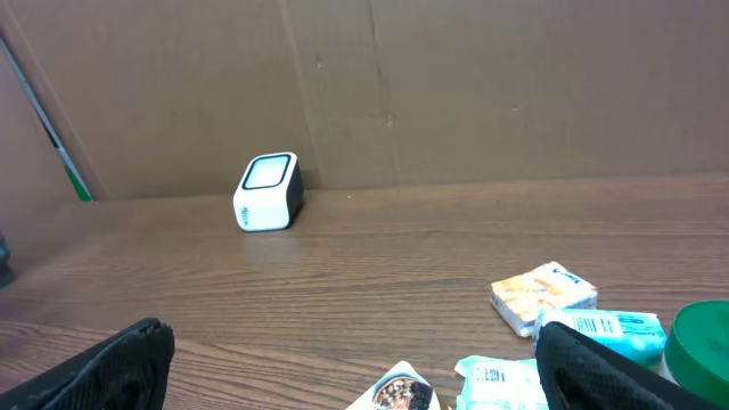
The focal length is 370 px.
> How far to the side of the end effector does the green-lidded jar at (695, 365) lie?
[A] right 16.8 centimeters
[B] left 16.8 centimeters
[A]
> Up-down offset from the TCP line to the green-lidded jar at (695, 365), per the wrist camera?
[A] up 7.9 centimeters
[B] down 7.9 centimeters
[B]
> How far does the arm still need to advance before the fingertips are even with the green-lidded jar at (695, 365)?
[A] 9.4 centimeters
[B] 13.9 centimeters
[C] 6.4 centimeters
[C]
